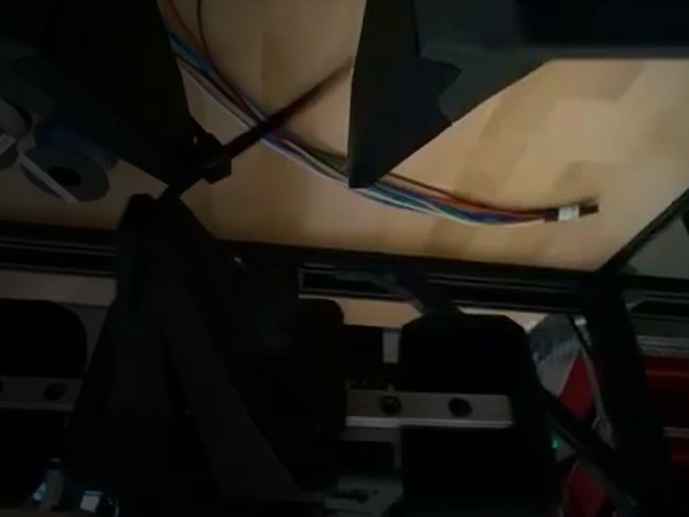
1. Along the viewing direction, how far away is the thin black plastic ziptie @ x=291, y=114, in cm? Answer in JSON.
{"answer_cm": 38.0}
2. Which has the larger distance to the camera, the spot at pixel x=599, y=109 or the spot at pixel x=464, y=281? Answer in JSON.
{"answer": "spot at pixel x=464, y=281"}
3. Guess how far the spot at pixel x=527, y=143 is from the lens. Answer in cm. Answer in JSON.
{"answer_cm": 42.3}
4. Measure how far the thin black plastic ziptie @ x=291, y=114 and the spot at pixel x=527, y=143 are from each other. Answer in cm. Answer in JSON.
{"answer_cm": 19.2}
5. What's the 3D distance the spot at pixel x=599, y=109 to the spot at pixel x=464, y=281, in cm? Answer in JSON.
{"answer_cm": 23.6}
